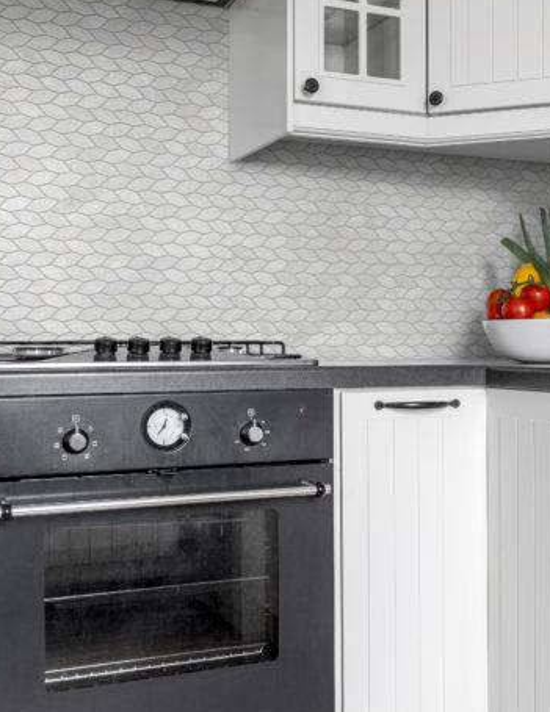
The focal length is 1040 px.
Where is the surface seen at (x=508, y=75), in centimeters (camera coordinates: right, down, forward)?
(51, -61, 228)

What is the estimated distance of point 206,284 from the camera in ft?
8.11

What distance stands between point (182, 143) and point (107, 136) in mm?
176

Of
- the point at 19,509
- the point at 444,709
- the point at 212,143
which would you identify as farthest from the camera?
the point at 212,143

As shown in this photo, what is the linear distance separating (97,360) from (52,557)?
37 cm

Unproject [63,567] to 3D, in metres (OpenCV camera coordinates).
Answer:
(-0.37, 0.37, 1.81)

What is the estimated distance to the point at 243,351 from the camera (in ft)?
7.89

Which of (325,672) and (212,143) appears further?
(212,143)

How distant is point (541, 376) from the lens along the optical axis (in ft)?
6.30

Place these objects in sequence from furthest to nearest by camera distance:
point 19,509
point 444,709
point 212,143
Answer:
point 212,143 > point 444,709 > point 19,509

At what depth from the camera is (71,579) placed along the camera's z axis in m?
1.82

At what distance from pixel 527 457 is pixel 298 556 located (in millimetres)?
478

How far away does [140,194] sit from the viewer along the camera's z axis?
243 cm

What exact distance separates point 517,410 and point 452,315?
0.74m

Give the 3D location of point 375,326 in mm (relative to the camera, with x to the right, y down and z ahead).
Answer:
(255, -75, 2636)

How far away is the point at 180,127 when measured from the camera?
2472 mm

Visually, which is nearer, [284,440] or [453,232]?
[284,440]

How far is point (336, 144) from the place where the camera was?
8.37ft

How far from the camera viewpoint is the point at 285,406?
1.95 metres

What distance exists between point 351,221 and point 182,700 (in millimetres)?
1279

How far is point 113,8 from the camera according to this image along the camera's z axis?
2417 millimetres

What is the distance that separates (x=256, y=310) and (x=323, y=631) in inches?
33.7

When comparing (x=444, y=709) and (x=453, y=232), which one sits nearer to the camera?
(x=444, y=709)
